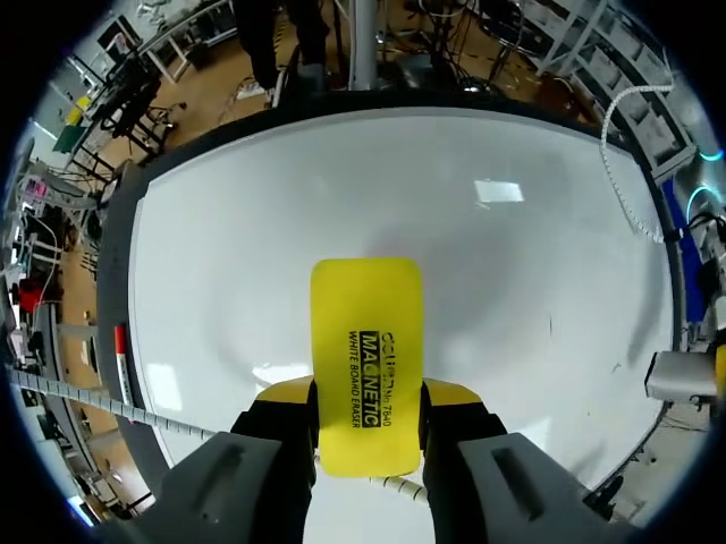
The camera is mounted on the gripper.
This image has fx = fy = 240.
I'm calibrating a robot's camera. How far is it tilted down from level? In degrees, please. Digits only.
80

